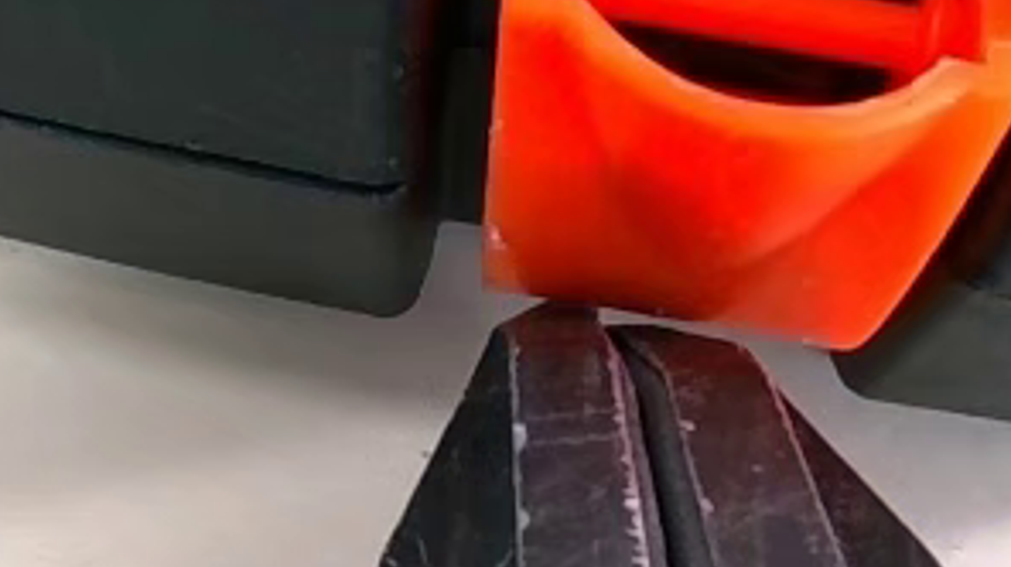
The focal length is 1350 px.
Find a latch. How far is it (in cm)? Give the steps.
Location: (753, 169)
Opposite edges: (493, 68), (994, 156)
Size in the image = √((994 − 493)² + (156 − 68)²) = 509 px
True size ≈ 2.6 cm
Distance = focal length × true size ÷ size in the image = 1350 × 2.6 ÷ 509 = 6.9 cm
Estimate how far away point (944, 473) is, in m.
0.110
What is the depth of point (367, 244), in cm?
9.1
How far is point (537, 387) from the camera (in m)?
0.078
